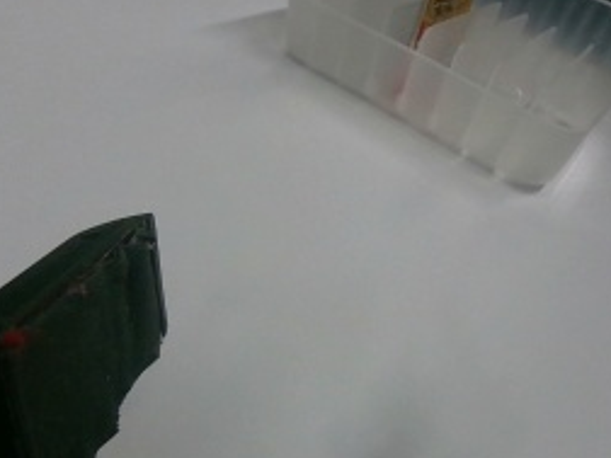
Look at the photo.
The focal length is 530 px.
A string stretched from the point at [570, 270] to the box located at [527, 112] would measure 9 cm.
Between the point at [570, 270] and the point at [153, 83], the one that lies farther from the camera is the point at [153, 83].
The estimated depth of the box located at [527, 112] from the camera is 29 cm.
